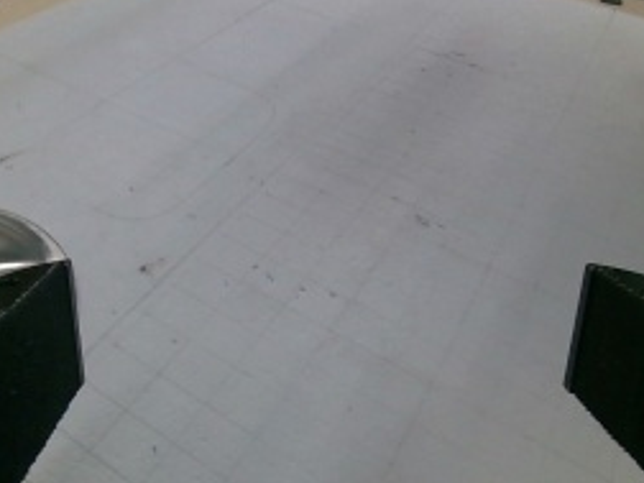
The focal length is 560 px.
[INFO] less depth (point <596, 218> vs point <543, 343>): point <543, 343>
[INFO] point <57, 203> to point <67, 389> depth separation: 195 mm
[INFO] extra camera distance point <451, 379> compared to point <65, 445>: 45 mm
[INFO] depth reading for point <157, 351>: 226 mm
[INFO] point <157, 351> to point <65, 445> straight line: 51 mm
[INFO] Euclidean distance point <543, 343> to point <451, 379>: 50 mm
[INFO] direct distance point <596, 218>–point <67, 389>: 312 mm
